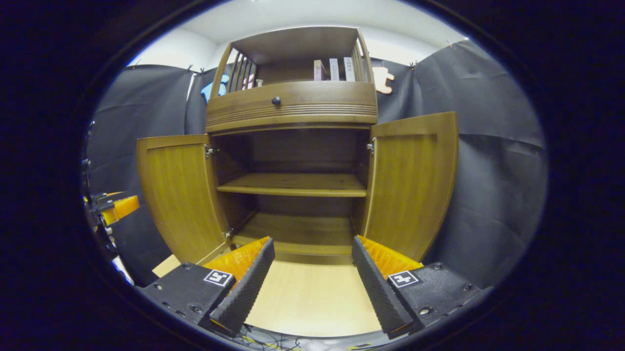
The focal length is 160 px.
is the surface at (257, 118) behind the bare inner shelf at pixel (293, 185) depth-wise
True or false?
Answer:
False.
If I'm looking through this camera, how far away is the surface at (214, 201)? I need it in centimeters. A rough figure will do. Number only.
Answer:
48
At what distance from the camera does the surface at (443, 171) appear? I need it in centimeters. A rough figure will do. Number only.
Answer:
16
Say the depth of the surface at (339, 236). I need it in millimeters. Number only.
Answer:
657
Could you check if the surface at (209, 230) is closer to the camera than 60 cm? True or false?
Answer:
True.
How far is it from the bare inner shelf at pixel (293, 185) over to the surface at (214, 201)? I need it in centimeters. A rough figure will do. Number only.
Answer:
30
